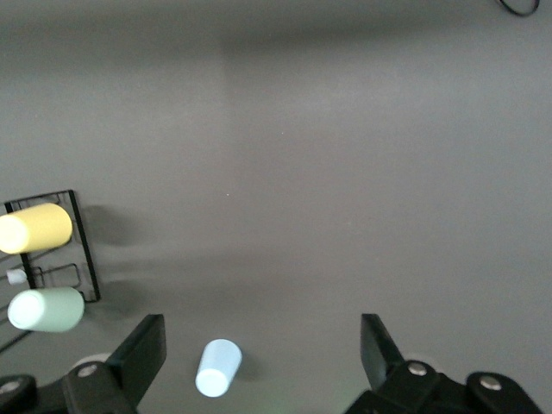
[request] Between pixel [125, 369] and pixel [323, 38], which is at greater depth?
[reply] pixel [323, 38]
[request] Range to pixel [34, 199]? Report lengths in inches. No need to be exact. Number only.
[reply] 25
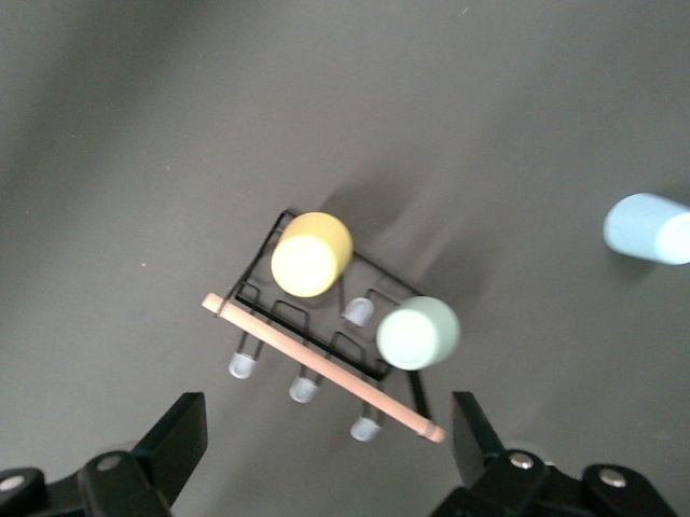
[request] Range to pixel [167, 47]? Report lengths in inches. No need to be exact. Number only.
[reply] 18
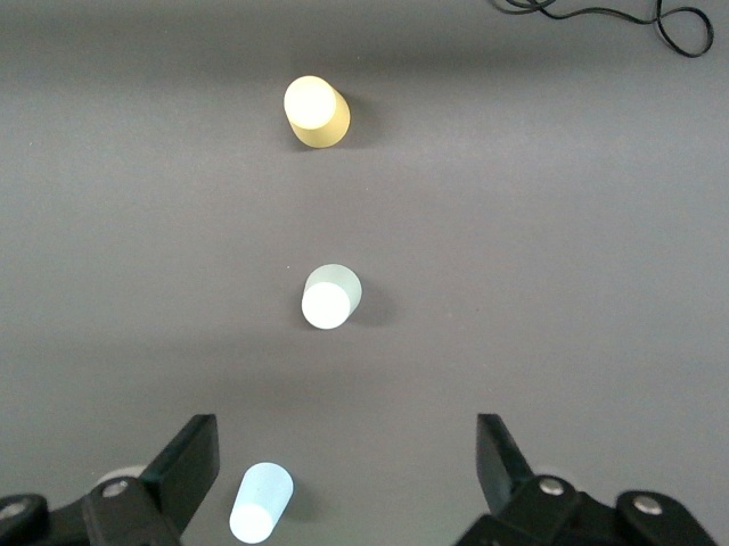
[request] Range to pixel [234, 325]? Report lengths in inches. No need to be exact. Number only.
[reply] 24
